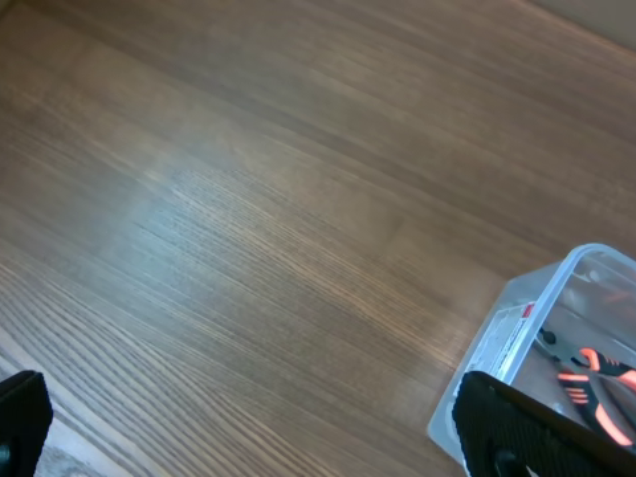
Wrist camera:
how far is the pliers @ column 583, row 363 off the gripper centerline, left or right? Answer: Approximately 11.0in to the right.
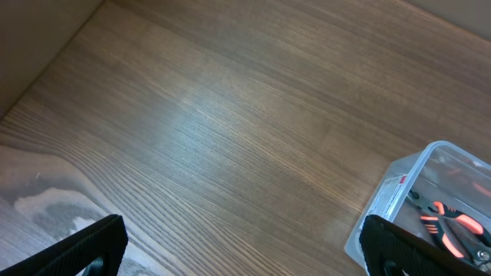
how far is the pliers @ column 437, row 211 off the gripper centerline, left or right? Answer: Approximately 11.1in to the right.
